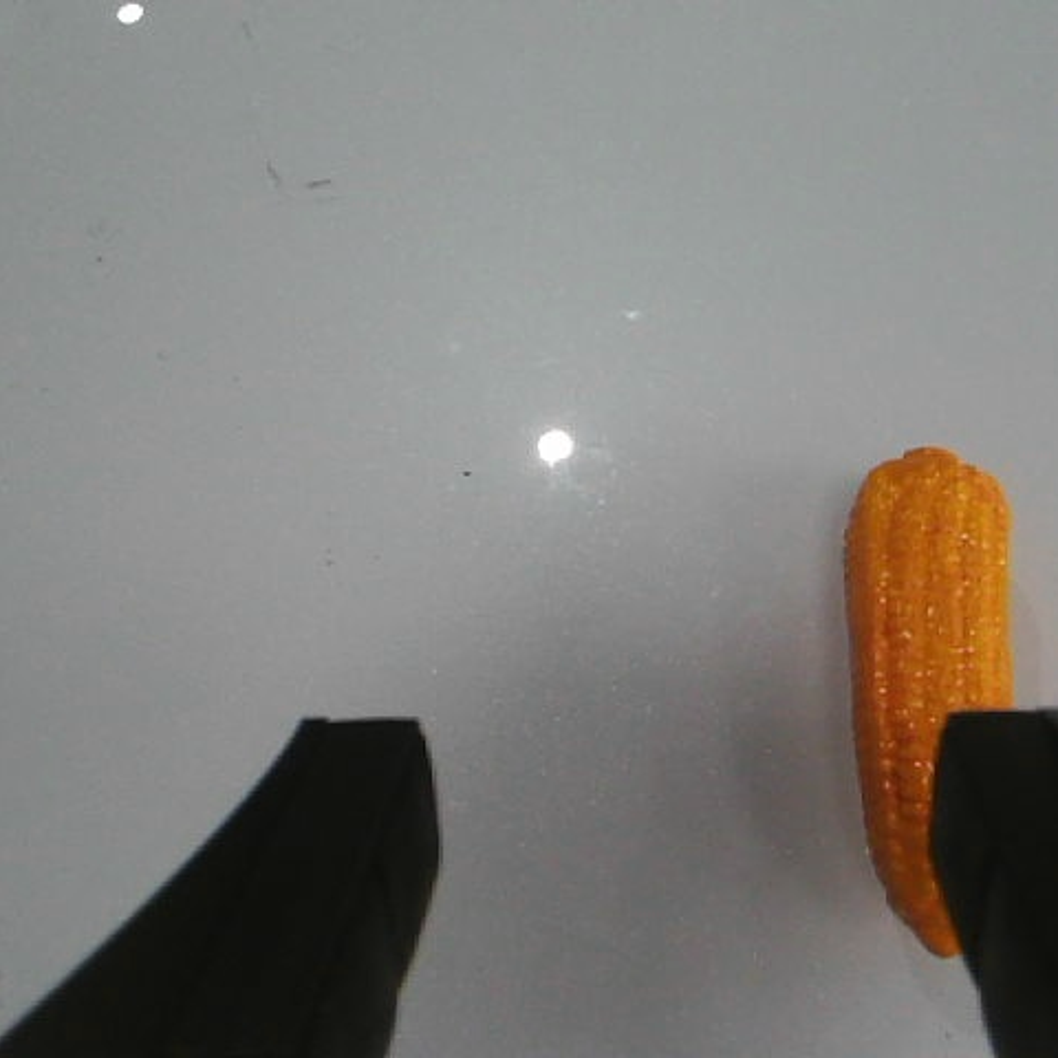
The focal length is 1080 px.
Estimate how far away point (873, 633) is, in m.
0.29
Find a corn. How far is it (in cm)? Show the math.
Position in the image: (926, 530)
Edge pixels: (926, 448), (934, 950)
Span in the image = sqrt((934 - 926)^2 + (950 - 448)^2) = 502 px
True span: about 13.6 cm
Depth = focal length * true span / span in the image = 1080 * 13.6 / 502 = 29.3 cm
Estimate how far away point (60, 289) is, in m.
0.44
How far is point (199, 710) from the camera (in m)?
0.35
